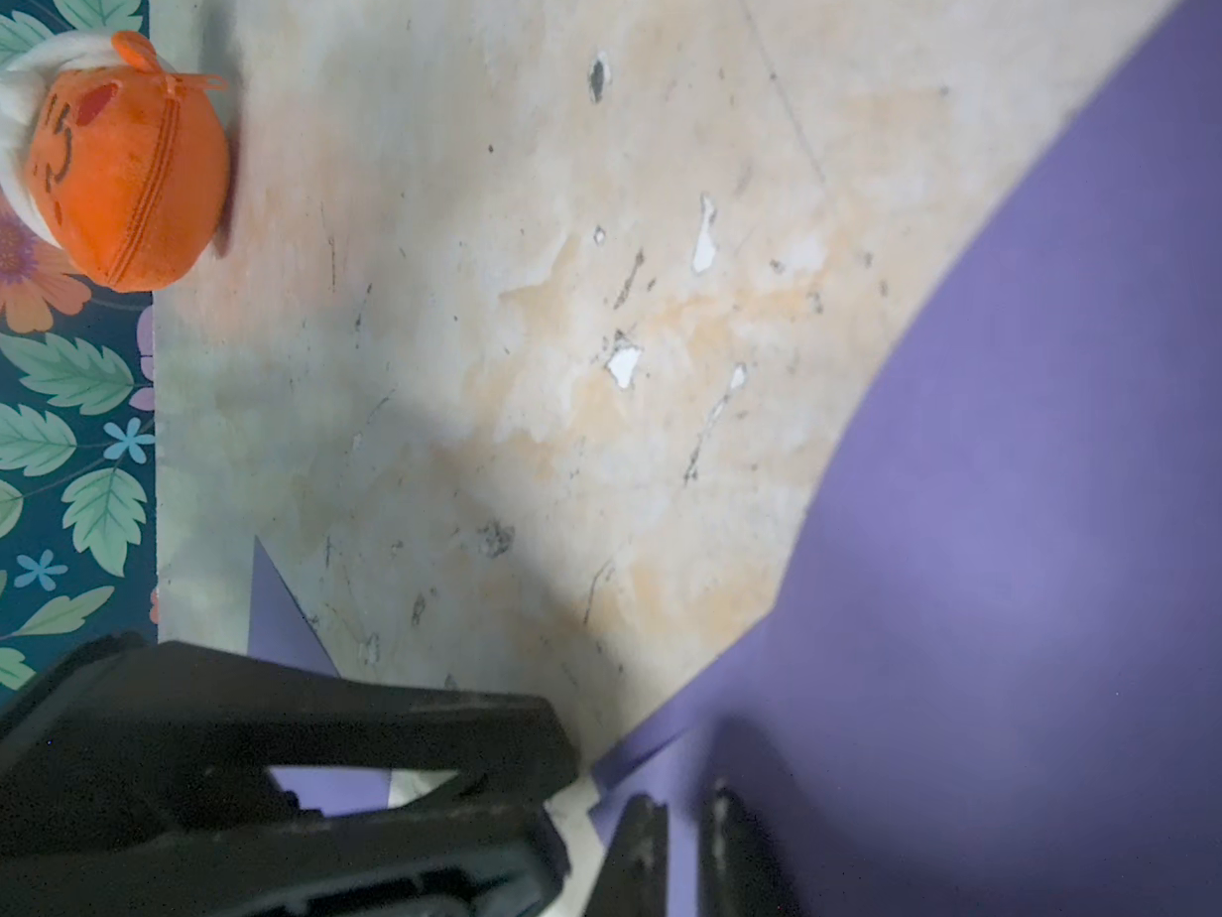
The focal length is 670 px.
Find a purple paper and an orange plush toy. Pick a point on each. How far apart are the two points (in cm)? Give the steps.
Purple paper: pixel (1028, 711), depth ≈ 6.5 cm
Orange plush toy: pixel (102, 128), depth ≈ 23.4 cm
Difference across the image ≈ 26.7 cm
Depth difference = 23.4 - 6.5 = 16.9 cm
Distance = √(difference across the image² + depth difference²) = √(26.7² + 16.9²) = 31.6 cm
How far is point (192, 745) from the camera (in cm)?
10.0
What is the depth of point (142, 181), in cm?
23.6
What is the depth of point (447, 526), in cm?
14.4
